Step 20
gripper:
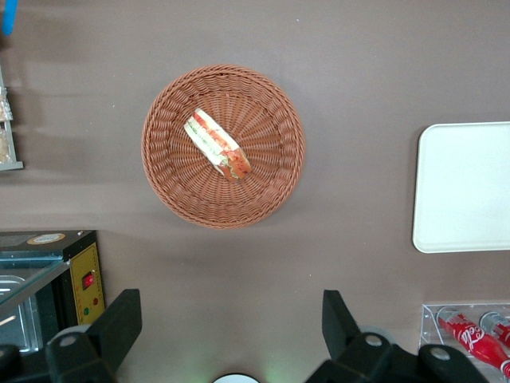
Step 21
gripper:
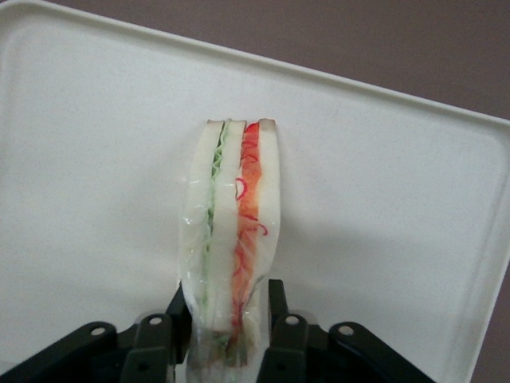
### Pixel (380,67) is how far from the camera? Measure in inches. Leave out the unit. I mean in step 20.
23.0

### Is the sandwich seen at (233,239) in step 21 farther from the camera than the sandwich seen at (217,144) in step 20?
no

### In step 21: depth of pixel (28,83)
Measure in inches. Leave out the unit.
7.9

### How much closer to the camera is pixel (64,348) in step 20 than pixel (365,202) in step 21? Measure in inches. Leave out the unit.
4.8

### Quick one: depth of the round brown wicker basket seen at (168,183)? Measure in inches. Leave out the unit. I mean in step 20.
23.2

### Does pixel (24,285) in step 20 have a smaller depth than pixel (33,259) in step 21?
no

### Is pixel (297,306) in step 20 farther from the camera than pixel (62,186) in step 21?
yes

